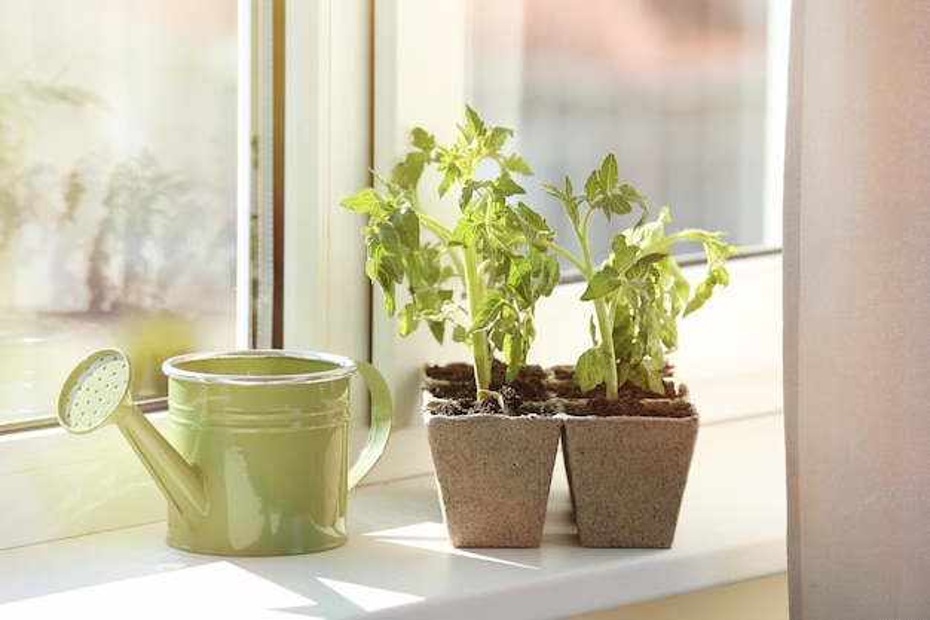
the watering can spout seen at (x=116, y=406) distance from lens (centimeters) = 117
the plant stem seen at (x=599, y=311) camera distance (centimeters) = 125
the fiber pot seen at (x=630, y=473) depth (centimeters) = 121
the watering can handle seen at (x=376, y=422) depth (from camera) (centimeters) = 129
